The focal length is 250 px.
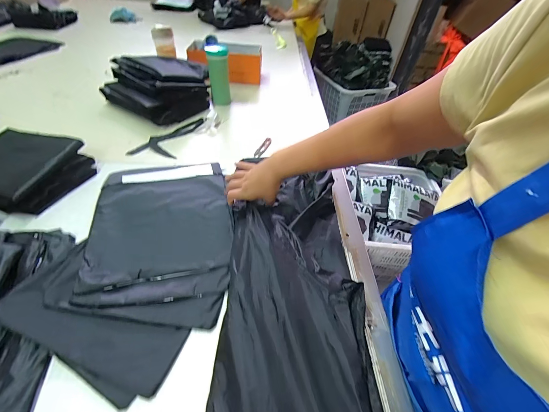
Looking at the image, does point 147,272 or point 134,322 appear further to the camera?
point 147,272

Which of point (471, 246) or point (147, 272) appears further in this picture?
point (147, 272)

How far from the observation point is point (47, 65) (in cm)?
103.9

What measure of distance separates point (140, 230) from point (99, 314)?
165mm

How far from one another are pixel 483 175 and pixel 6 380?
601 mm

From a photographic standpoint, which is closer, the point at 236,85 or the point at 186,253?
the point at 186,253

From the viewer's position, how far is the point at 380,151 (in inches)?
15.79

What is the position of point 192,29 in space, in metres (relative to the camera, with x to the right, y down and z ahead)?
(-0.597, -1.291, 1.852)

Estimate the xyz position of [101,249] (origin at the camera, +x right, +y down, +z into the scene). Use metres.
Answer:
(-0.325, 0.082, 0.476)

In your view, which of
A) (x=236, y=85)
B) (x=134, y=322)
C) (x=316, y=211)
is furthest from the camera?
(x=236, y=85)

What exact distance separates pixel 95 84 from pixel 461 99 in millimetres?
1042

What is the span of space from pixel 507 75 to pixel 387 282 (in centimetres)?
137.0

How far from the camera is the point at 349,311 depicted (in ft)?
1.271

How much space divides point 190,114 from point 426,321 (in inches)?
34.35

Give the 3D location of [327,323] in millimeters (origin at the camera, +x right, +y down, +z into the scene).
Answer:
(76, 170, 366)

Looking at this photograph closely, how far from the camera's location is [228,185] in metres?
0.553

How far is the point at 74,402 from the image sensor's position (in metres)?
0.334

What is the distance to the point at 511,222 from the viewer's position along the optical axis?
0.172 metres

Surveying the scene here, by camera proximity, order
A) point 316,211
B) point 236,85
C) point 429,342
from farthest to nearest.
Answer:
point 236,85, point 316,211, point 429,342

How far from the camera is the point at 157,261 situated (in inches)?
18.61

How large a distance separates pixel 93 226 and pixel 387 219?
3.933ft

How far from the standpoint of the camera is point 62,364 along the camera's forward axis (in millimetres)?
357

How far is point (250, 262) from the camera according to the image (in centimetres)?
41.2
